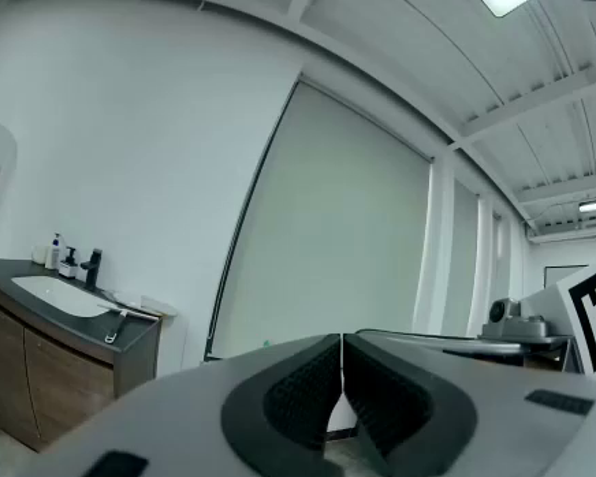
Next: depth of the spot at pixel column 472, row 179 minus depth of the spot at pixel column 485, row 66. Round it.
About 1.0 m.
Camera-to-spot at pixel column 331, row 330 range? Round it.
About 1.4 m.
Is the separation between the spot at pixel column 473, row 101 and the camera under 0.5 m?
No.
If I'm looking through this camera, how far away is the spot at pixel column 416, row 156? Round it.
About 1.9 m.
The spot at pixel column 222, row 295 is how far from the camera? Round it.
About 1.2 m.
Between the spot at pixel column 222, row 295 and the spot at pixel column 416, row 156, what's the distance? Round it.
About 2.2 m.
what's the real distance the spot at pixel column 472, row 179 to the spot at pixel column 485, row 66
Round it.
About 1.5 m.
